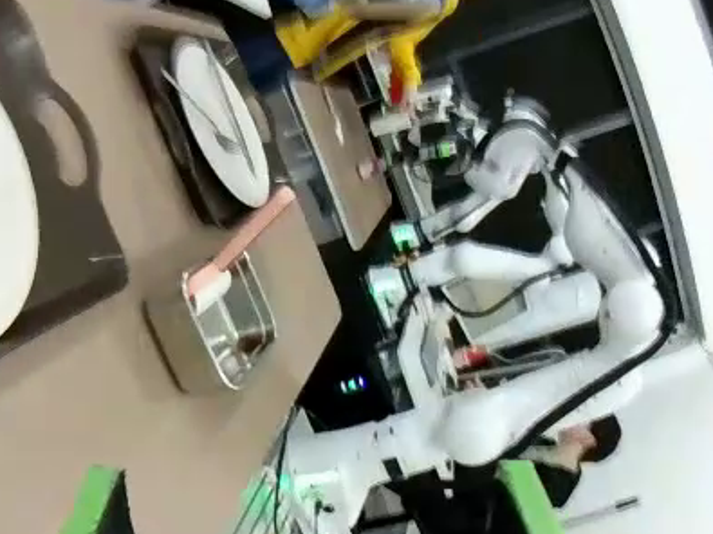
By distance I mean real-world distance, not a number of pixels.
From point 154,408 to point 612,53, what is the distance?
4553 millimetres

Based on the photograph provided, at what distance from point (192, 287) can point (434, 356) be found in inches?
83.06

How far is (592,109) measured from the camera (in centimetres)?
447.6

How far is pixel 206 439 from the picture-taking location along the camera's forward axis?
0.628m

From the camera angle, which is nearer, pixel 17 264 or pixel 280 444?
pixel 17 264

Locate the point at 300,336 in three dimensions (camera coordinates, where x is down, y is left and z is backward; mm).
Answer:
(105, 85, -990)

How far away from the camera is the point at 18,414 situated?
40.1 centimetres

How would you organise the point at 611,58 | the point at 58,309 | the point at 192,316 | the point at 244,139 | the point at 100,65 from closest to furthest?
the point at 58,309 < the point at 192,316 < the point at 100,65 < the point at 244,139 < the point at 611,58

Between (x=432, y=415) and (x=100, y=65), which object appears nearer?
(x=100, y=65)

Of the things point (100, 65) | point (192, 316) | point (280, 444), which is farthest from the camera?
point (280, 444)

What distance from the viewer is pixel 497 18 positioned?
4.375 meters

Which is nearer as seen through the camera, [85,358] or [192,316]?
[85,358]

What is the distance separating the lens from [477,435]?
39.54 inches

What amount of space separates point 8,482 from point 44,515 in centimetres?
3.8

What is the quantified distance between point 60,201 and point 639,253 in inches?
34.45

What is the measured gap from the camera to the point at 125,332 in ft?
1.829

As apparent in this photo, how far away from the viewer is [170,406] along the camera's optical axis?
23.16 inches

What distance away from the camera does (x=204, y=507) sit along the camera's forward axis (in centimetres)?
58.2

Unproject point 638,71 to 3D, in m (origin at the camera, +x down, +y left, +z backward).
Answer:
(-1.348, -1.945, -4.105)

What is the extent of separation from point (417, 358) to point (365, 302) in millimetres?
358

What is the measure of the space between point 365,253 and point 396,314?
0.241 metres

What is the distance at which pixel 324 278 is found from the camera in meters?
1.208

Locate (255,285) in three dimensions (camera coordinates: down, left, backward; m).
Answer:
(0.022, 0.117, -0.756)
